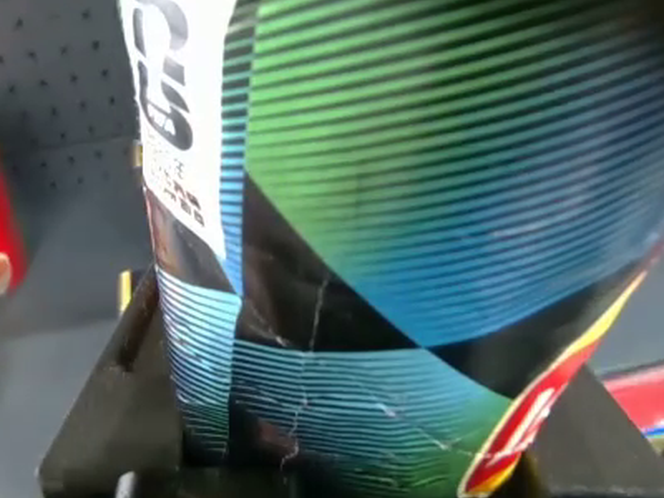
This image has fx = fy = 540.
What's the range from the camera to pixel x=302, y=422?
1) 60 millimetres 2) 101 millimetres 3) 170 millimetres
1
Tell me the distance from the viewpoint to pixel x=193, y=218.
1) 49 millimetres 2) 23 millimetres 3) 216 millimetres 4) 103 millimetres
1
Depth of pixel x=32, y=65 from the viewer?
1) 116 millimetres 2) 218 millimetres 3) 410 millimetres
3
Pixel x=22, y=483 or pixel x=571, y=454, farther from camera?
1) pixel x=571, y=454 2) pixel x=22, y=483
2
Find which of pixel x=39, y=273 and pixel x=93, y=412 lies farther from the camera.
1) pixel x=93, y=412 2) pixel x=39, y=273
2
